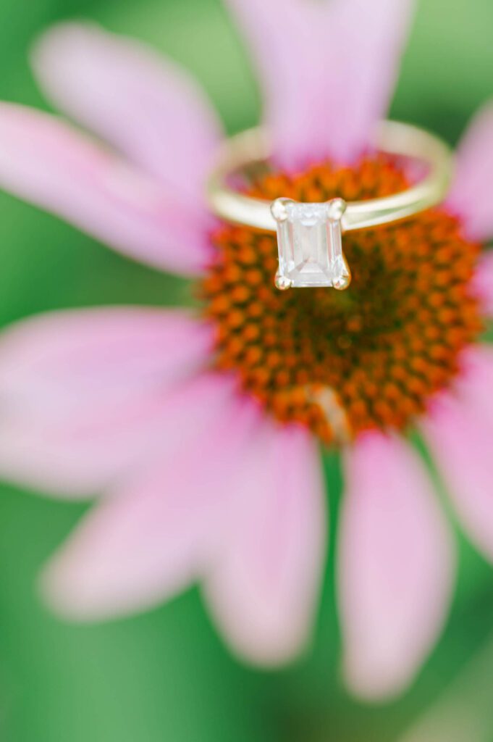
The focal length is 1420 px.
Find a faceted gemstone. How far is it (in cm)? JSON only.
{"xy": [310, 244], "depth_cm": 11.1}
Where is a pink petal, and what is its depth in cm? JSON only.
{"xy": [390, 567], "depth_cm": 13.1}
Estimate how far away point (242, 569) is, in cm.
12.9
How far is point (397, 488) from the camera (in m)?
0.133
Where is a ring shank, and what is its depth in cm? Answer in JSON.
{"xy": [356, 210], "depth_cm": 11.3}
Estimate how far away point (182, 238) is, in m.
0.124
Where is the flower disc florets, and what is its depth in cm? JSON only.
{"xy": [350, 326], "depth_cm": 12.3}
